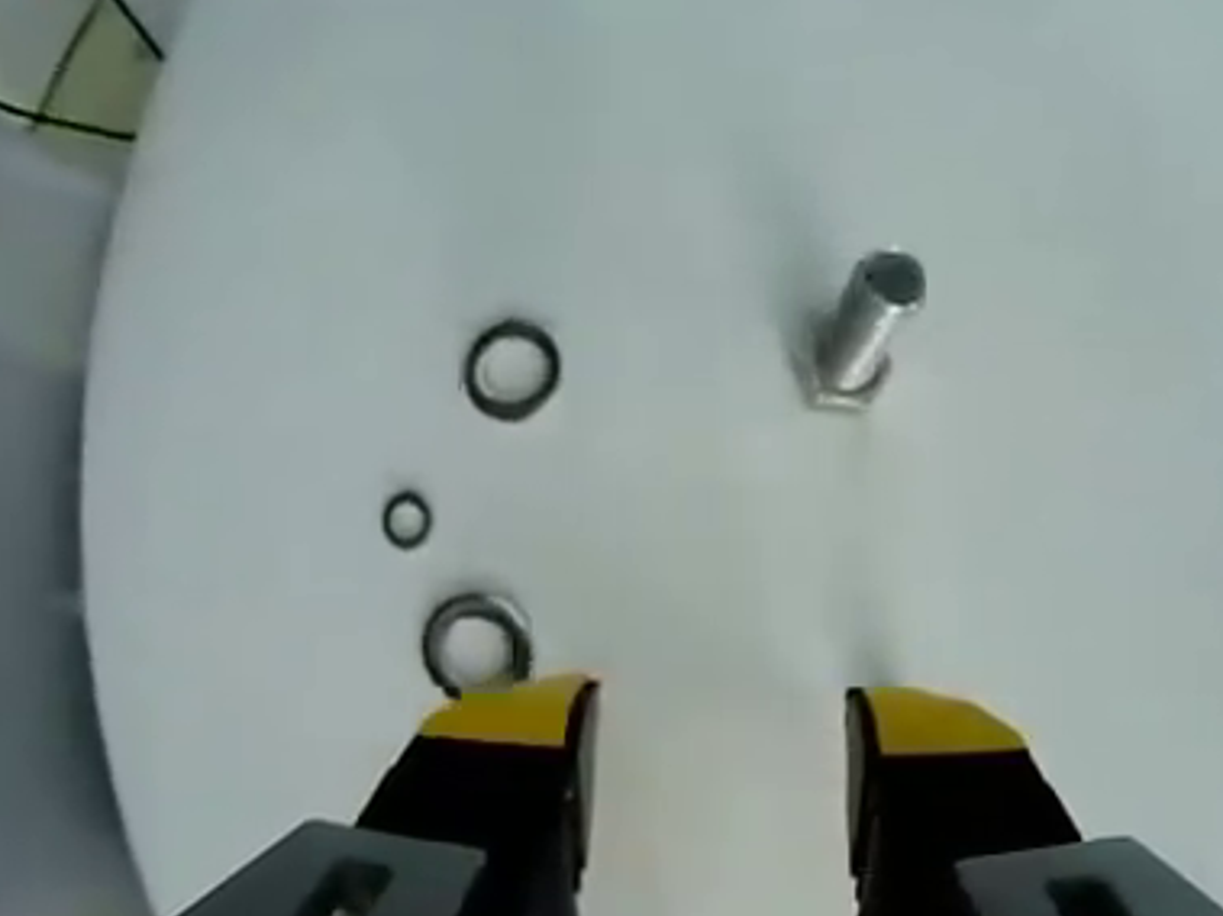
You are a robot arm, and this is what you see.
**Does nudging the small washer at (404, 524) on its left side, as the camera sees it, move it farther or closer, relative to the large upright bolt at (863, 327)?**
Closer

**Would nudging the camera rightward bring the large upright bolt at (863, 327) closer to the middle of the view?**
Yes

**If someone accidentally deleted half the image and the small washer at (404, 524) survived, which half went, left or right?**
Right

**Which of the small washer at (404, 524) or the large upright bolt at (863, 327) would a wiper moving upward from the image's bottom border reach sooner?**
The small washer

